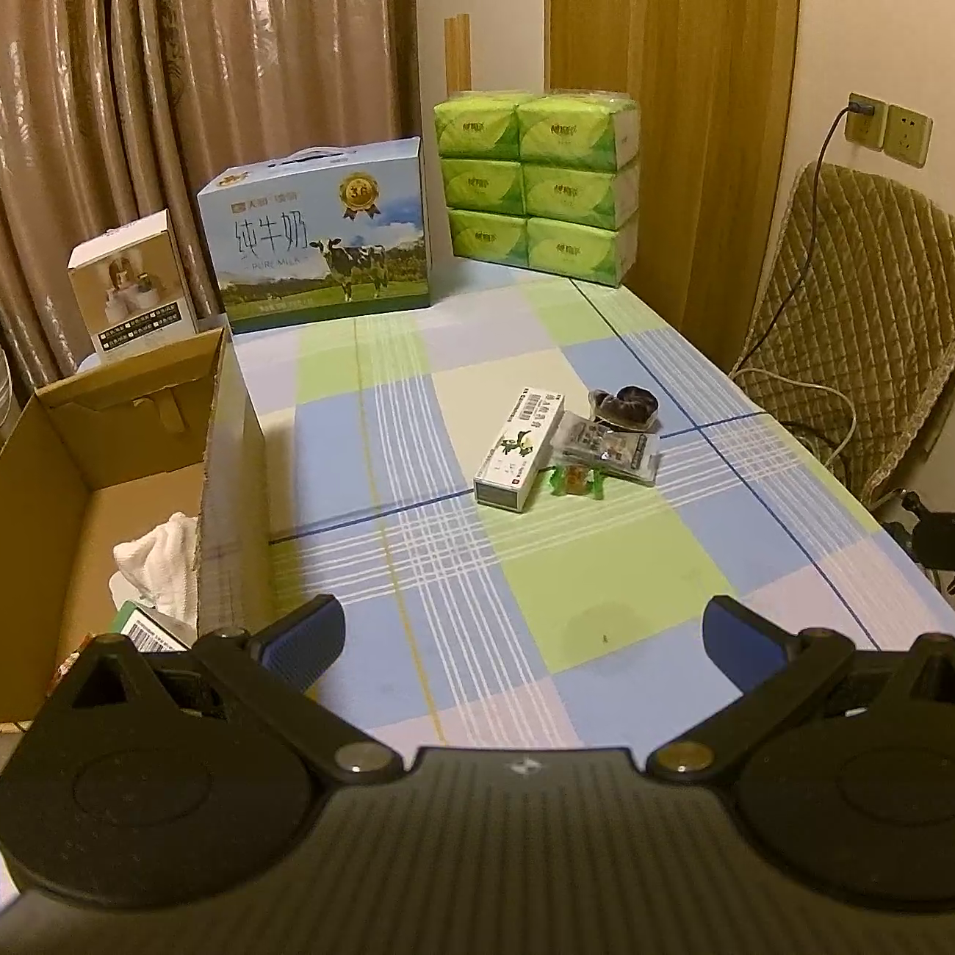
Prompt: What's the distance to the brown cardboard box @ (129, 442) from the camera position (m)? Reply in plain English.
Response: Relative to the camera, the brown cardboard box @ (129, 442) sits at a depth of 0.418 m.

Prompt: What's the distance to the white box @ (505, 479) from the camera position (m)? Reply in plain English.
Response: Relative to the camera, the white box @ (505, 479) sits at a depth of 0.419 m.

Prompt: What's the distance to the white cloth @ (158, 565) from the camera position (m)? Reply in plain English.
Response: Relative to the camera, the white cloth @ (158, 565) sits at a depth of 0.300 m.

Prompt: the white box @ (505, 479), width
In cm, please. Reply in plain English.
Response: To fit around the white box @ (505, 479), the fingers should spread 4.2 cm.

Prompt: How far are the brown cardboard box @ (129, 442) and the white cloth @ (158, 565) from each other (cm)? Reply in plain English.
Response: The actual distance between the brown cardboard box @ (129, 442) and the white cloth @ (158, 565) is close to 19.5 cm.

